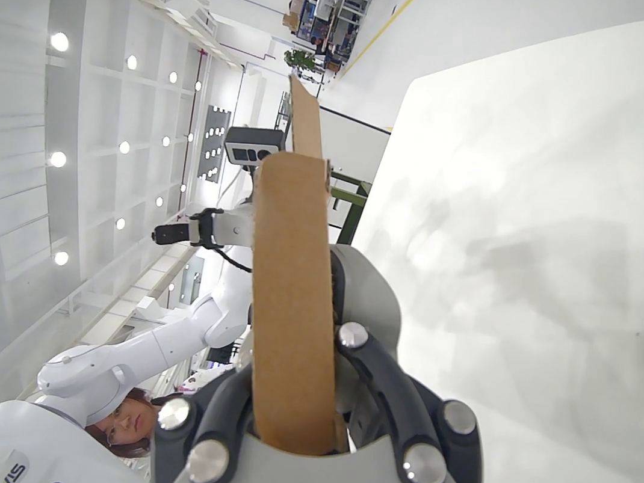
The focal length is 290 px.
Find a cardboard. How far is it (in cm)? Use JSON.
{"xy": [292, 355], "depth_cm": 7.4}
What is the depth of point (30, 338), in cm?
386.7
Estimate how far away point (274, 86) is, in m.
5.795
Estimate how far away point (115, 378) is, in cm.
53.5
